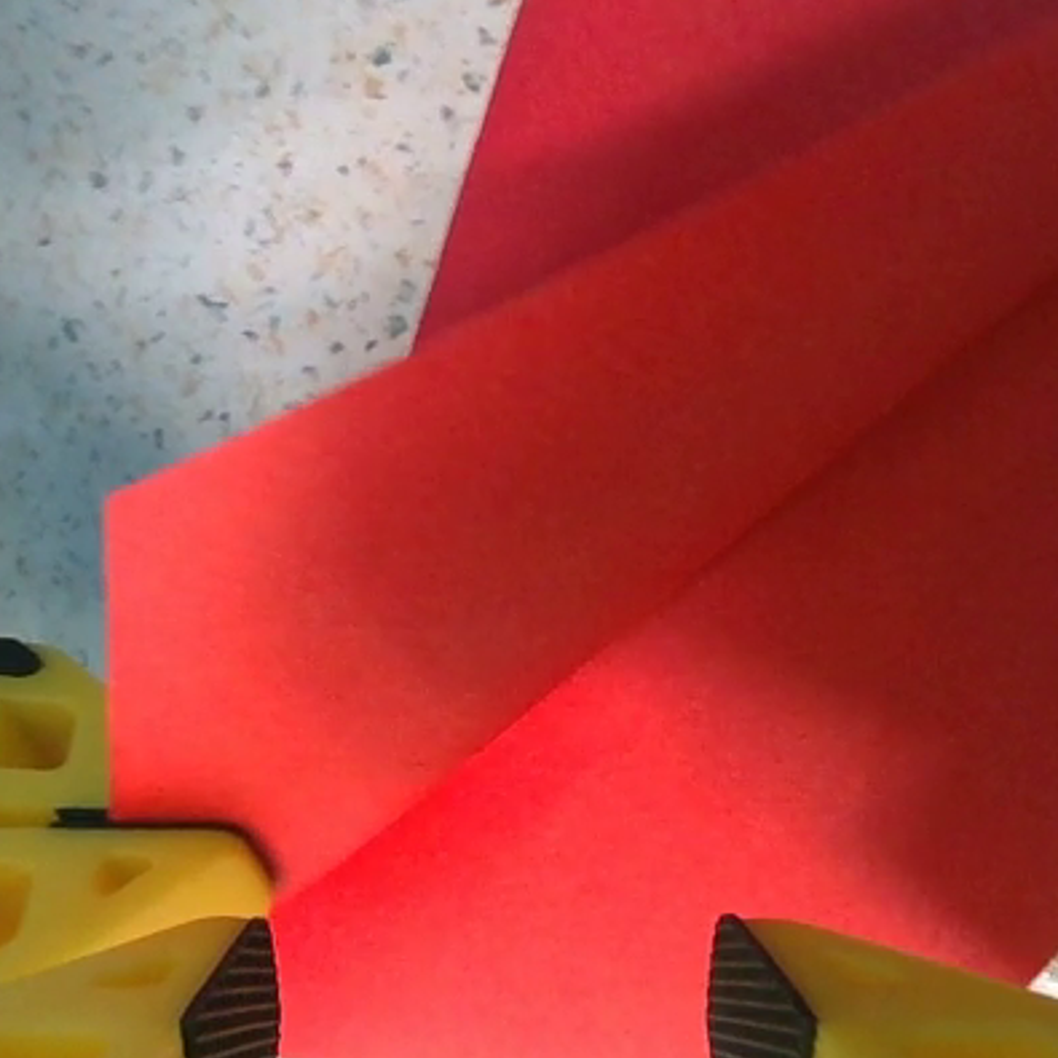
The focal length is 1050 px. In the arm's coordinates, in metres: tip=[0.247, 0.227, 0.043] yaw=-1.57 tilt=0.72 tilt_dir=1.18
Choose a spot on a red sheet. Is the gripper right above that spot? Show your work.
Red sheet: pixel (869, 732)
Spot straight below the gripper: (679, 839)
Gap right in the image ≈ 0.021 m
Gap up in the image ≈ 0.017 m
Image right, in the arm's axes = (cos(yaw), sin(yaw)) = (cos(-1.57), sin(-1.57)) = (0.001, -1.000)
Image up, in the arm's axes = (-sin(yaw), cos(yaw)) = (1.000, 0.001)
Move = gap right × image right + gap up × image up = 0.021 × (0.001, -1.000) + 0.017 × (1.000, 0.001) = (0.017, -0.021) m
Target = tip + move = (0.247, 0.227) + (0.017, -0.021) = (0.264, 0.206) m
Length of the move = √(0.017² + (-0.021)²) = 0.027 m
Lined up (within 0.02 m)? 0.027 ≥ 0.02, so no
